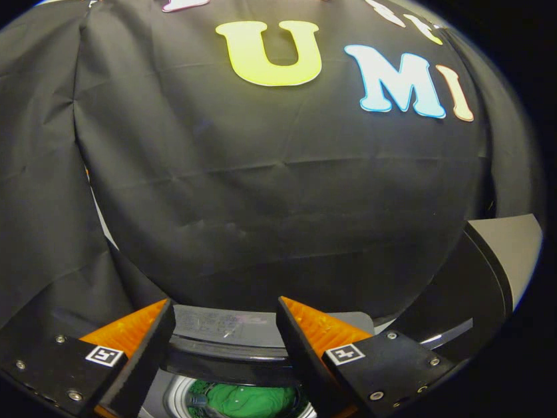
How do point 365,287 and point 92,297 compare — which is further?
point 365,287

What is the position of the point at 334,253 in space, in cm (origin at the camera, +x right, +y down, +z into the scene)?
(20.7, 18.1, 75.8)

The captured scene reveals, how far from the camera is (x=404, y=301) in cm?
90.6

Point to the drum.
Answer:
(181, 398)

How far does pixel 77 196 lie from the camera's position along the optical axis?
39.5 centimetres

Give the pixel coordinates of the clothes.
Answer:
[251, 401]

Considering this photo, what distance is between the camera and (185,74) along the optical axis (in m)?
0.47

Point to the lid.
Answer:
(490, 278)

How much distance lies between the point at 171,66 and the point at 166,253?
0.68 m

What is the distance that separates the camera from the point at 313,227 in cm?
71.8

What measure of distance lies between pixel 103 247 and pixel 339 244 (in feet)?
2.53

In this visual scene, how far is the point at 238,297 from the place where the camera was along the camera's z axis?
762 mm

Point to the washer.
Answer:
[224, 355]

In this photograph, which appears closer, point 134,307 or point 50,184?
point 50,184

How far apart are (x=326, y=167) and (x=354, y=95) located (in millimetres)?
295

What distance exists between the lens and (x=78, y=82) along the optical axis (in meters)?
0.32

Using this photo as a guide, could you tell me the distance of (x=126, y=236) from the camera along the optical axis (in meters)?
0.56

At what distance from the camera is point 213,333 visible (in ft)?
0.92

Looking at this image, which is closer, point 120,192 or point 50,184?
point 50,184

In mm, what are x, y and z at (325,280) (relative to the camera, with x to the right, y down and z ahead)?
(195, 313, 798)

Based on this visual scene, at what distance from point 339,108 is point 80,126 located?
76.4 cm
